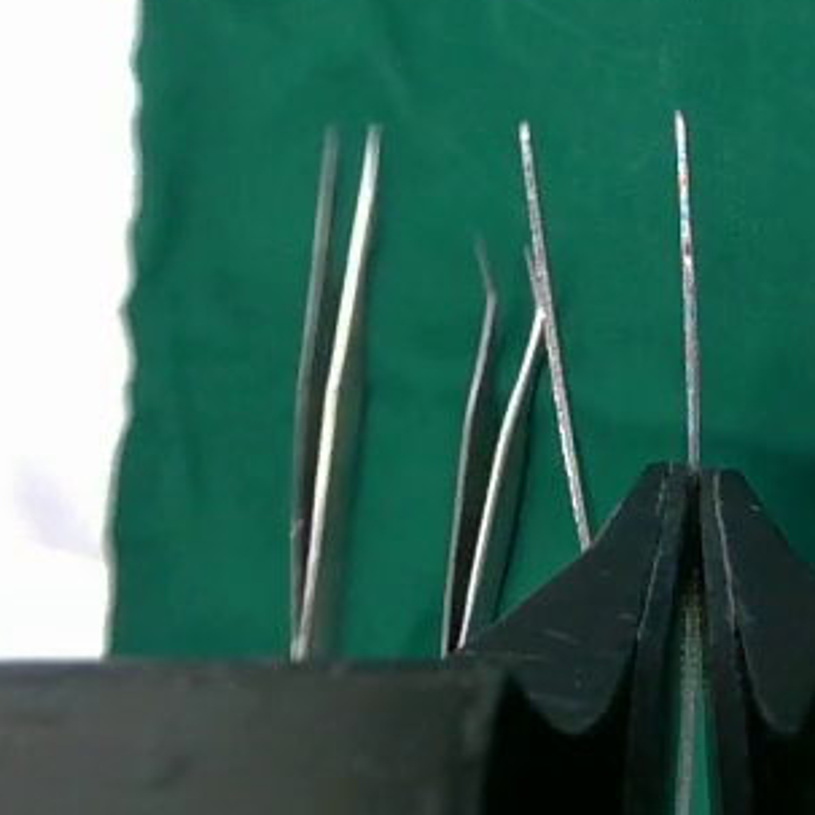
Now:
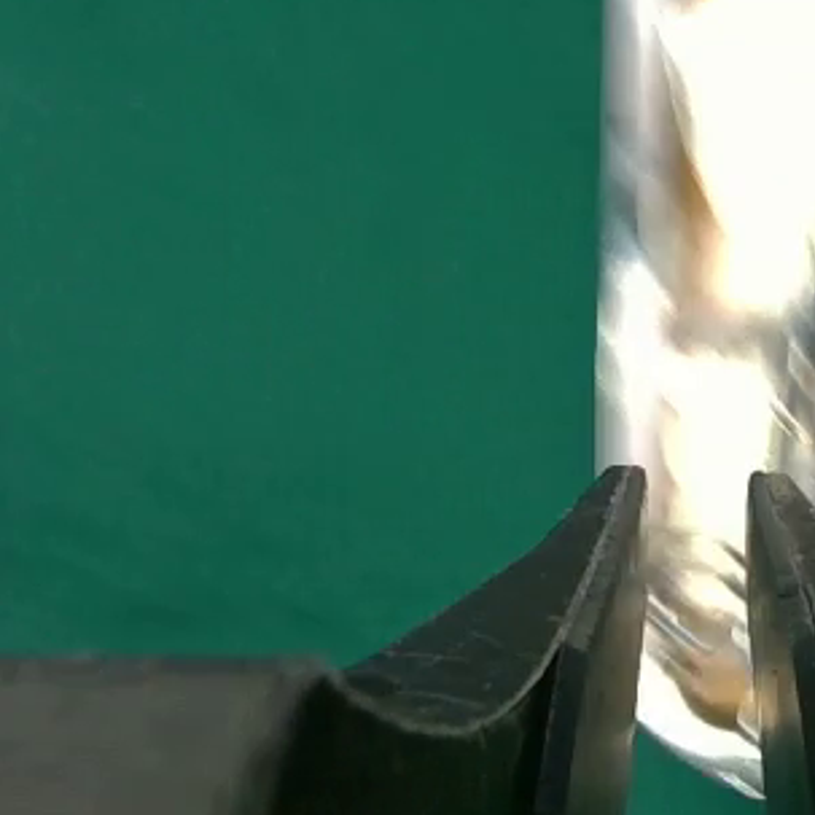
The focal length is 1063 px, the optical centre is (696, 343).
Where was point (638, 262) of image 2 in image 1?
out of view
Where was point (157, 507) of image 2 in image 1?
out of view
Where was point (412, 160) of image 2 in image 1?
out of view
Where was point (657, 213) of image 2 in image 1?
out of view
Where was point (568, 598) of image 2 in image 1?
on the gripper
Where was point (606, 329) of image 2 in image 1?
out of view
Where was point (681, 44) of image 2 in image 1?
out of view
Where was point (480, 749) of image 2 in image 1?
on the gripper
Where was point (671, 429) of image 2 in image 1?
out of view
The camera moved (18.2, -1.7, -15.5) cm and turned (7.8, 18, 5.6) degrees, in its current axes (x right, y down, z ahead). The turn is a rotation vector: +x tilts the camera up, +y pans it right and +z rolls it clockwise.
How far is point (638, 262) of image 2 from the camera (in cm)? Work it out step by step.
Match in image 1: out of view, so can't triangulate
Estimated depth ≈ 28.4 cm
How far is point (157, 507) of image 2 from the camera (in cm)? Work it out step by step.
Match in image 1: out of view, so can't triangulate
Estimated depth ≈ 31.3 cm
